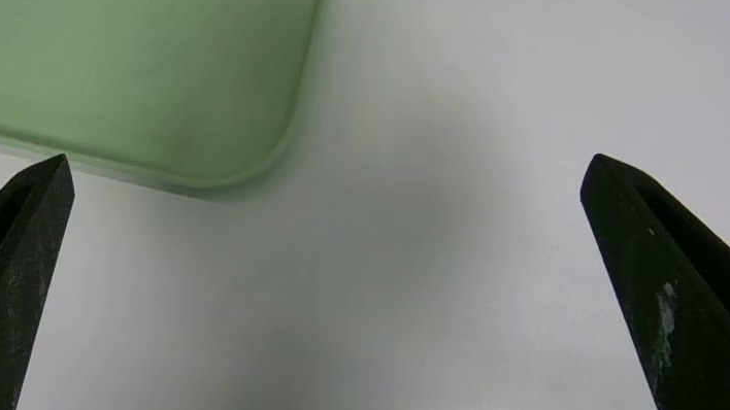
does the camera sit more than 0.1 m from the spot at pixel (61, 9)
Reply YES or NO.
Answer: YES
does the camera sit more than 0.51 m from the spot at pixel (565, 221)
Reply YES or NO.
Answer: NO
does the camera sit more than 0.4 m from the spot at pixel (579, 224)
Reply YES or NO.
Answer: NO
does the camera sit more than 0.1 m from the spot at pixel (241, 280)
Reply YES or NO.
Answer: YES
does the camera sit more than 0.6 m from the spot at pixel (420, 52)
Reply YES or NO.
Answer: NO
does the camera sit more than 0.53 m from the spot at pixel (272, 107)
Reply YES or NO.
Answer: NO
